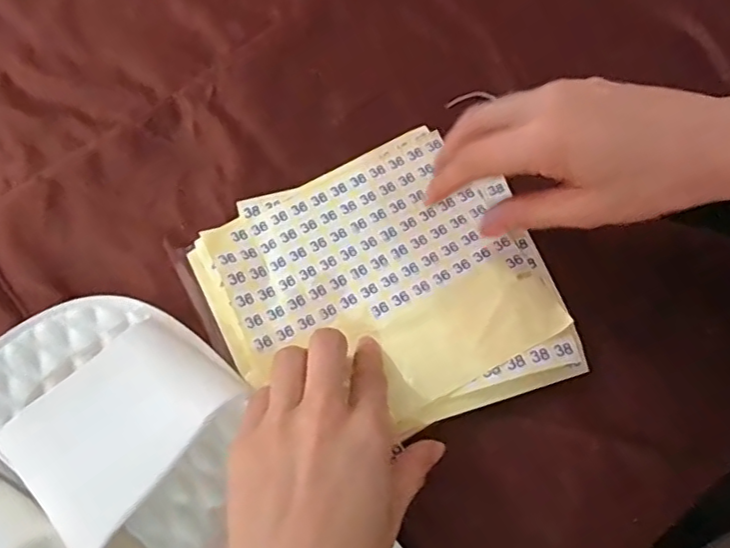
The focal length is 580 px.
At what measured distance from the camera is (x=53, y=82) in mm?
455

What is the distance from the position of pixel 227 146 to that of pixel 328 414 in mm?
236

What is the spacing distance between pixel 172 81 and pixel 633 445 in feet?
1.300

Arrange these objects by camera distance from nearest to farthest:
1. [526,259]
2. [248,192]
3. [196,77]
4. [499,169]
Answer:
[499,169]
[526,259]
[248,192]
[196,77]

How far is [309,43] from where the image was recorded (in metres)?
0.446

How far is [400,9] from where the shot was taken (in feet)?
1.473

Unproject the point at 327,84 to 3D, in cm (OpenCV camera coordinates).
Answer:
(-2.7, -13.7, 42.8)

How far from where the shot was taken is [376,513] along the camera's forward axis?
231 mm

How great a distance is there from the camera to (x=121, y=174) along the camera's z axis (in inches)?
16.36

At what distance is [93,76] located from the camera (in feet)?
1.489

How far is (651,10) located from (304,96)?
0.256m

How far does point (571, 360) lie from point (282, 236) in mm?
188

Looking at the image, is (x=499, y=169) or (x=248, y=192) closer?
(x=499, y=169)

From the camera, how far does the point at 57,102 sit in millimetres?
445

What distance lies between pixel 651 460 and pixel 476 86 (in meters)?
0.266

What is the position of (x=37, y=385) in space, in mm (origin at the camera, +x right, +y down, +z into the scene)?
(-182, 62, 330)

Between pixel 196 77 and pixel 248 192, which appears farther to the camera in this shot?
pixel 196 77

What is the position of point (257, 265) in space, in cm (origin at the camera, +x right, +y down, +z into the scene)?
(-6.6, -0.5, 36.1)

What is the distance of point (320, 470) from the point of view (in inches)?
9.16

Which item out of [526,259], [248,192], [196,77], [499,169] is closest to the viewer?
[499,169]

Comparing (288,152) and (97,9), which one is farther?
(97,9)

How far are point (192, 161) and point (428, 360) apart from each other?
0.723 feet

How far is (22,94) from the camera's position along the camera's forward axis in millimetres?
453
